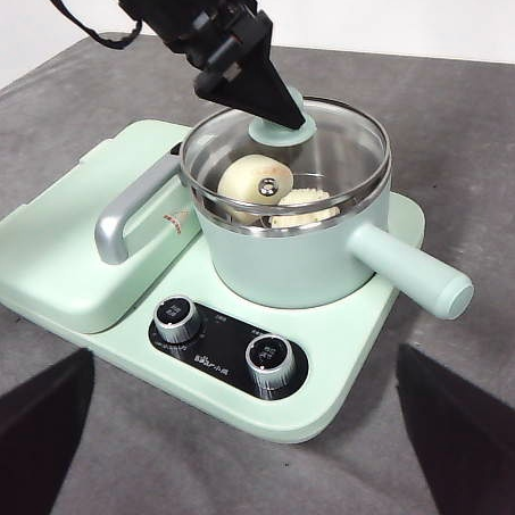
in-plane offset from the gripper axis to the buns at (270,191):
0.02 m right, 0.04 m down
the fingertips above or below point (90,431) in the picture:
above
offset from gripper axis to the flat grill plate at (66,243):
0.16 m left, 0.09 m down
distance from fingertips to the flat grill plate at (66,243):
0.36 m
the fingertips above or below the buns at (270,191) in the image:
below
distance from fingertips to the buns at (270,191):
0.30 m
